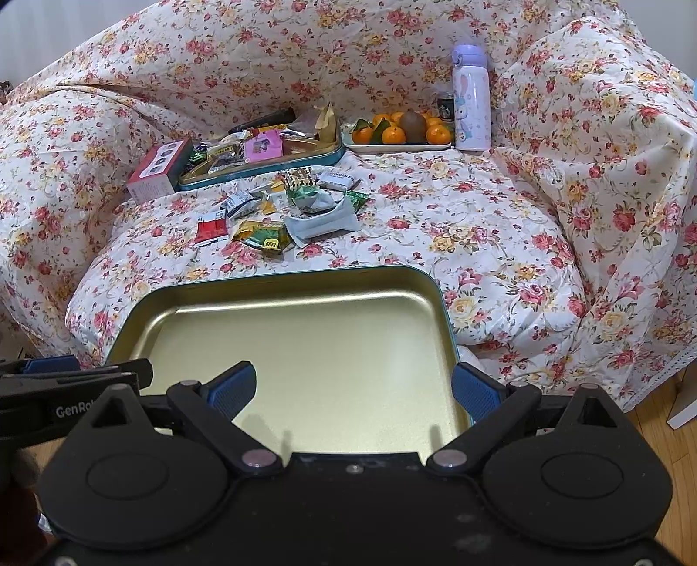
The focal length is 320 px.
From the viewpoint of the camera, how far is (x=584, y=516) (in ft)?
0.107

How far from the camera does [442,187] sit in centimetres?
43.1

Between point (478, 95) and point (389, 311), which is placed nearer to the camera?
point (389, 311)

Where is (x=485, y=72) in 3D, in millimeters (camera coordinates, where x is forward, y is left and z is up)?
(429, -217, 357)

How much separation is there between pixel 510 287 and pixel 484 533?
0.968 feet

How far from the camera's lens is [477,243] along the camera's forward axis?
34.0 centimetres

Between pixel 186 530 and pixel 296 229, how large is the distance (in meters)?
0.352

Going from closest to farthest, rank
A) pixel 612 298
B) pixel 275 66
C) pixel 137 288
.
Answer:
pixel 612 298
pixel 137 288
pixel 275 66

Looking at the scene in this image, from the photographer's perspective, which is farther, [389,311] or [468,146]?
[468,146]

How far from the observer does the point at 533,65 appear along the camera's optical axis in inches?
14.50

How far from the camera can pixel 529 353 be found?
0.282 metres

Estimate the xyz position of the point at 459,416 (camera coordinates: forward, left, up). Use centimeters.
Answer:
(21.6, -7.5, -9.5)

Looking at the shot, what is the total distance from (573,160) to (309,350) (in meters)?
0.378

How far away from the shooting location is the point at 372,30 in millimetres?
441

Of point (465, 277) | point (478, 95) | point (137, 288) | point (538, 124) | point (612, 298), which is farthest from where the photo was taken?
point (478, 95)

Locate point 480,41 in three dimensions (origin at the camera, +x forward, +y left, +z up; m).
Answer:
(0.419, -0.216, 0.425)

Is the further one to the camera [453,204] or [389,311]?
[453,204]

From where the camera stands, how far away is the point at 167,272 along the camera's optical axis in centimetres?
37.5

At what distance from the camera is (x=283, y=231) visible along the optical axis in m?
0.371

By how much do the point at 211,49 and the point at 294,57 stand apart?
0.162 metres

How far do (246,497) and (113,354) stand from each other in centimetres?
29.3

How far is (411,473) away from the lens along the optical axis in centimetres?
5.2

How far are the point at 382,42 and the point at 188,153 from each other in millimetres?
425
